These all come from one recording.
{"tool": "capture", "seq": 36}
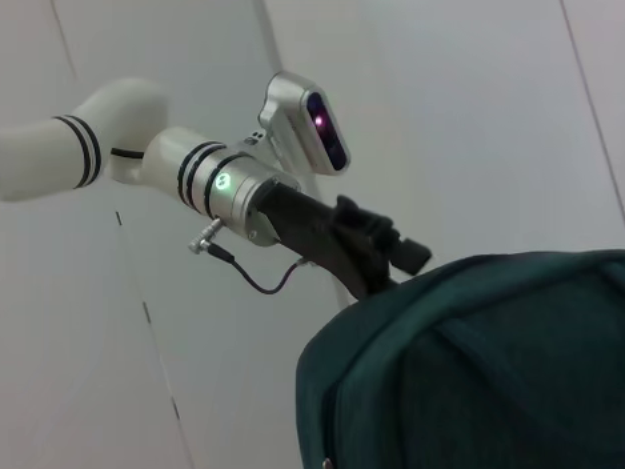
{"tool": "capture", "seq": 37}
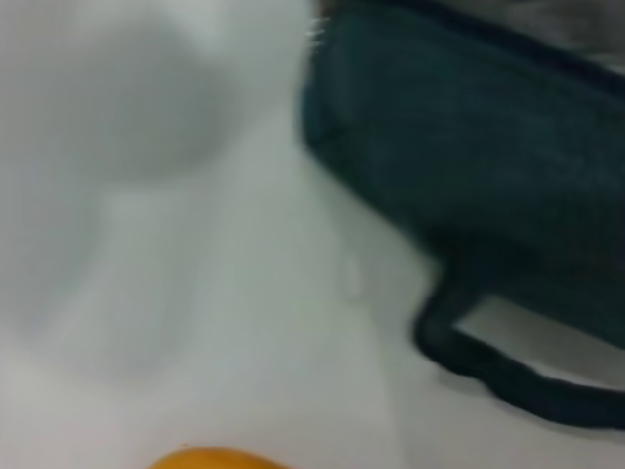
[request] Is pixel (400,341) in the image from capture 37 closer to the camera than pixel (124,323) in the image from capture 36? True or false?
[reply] True.
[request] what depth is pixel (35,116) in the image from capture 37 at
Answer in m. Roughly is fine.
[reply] 0.4 metres.
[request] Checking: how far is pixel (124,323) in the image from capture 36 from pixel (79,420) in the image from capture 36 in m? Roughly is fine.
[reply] 0.2 metres.
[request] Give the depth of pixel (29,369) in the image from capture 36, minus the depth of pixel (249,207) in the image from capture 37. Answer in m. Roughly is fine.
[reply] 1.1 metres.
